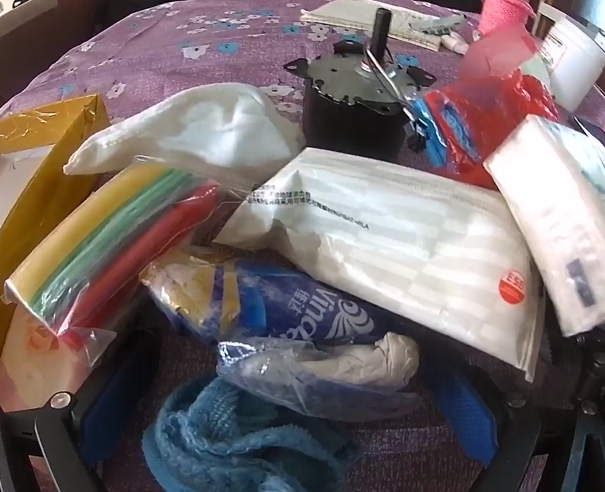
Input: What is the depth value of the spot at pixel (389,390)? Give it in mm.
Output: About 73 mm.
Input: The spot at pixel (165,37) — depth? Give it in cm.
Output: The spot at pixel (165,37) sits about 29.2 cm away.
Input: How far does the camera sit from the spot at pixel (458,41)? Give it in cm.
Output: That's 31.8 cm.
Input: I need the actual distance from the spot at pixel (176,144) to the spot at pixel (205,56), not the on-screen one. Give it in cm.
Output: About 20.4 cm apart.
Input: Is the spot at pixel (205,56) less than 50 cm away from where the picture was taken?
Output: yes
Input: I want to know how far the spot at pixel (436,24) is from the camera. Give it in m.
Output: Maybe 0.350 m.
